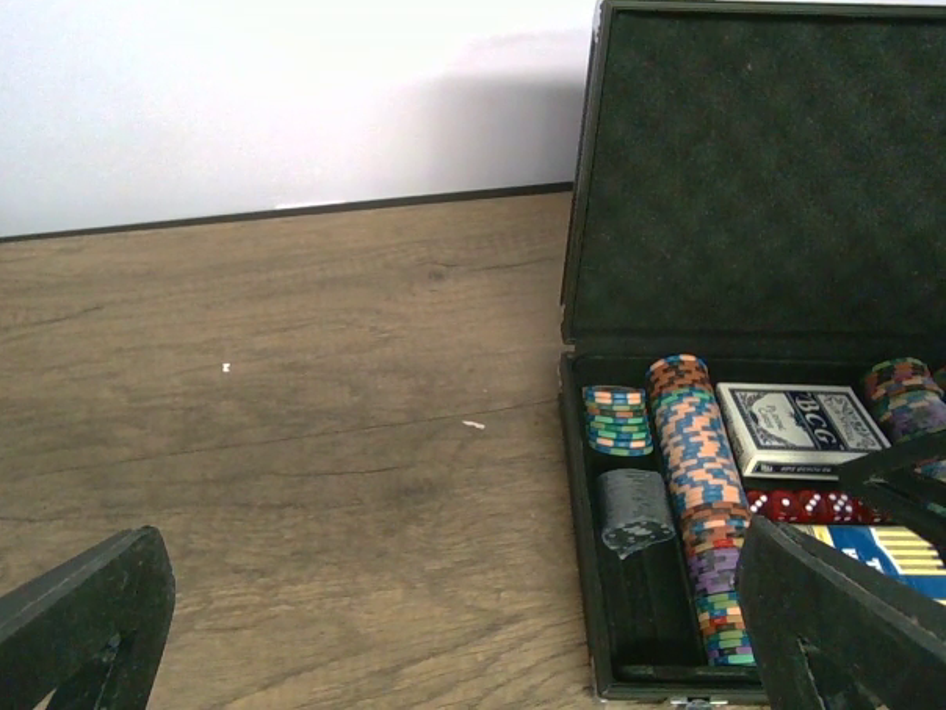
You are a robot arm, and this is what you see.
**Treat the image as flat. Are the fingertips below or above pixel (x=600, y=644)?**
above

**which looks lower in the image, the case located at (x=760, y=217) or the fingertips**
the fingertips

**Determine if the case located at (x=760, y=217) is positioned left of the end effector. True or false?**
false

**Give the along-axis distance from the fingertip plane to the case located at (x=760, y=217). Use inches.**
about 11.7 inches

